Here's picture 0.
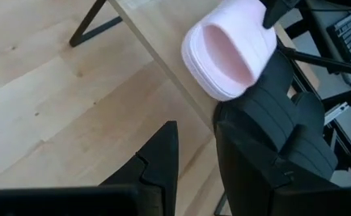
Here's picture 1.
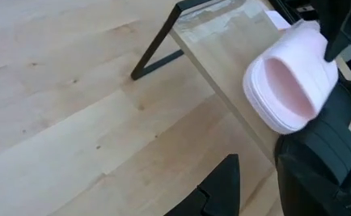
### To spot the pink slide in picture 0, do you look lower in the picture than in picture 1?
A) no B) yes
A

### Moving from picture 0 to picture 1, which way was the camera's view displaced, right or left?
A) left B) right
A

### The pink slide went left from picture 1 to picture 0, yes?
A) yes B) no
A

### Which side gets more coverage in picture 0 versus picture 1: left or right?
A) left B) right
B

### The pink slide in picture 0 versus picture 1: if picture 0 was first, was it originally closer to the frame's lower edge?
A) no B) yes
A

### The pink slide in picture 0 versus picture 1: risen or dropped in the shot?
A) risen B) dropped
A

